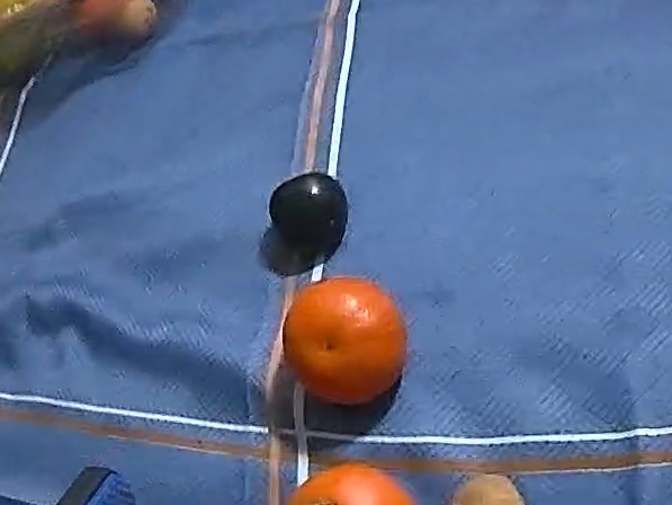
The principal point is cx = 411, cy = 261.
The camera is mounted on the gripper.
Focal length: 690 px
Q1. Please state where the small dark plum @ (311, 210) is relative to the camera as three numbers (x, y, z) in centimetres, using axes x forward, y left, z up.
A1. (22.3, 3.3, 2.3)

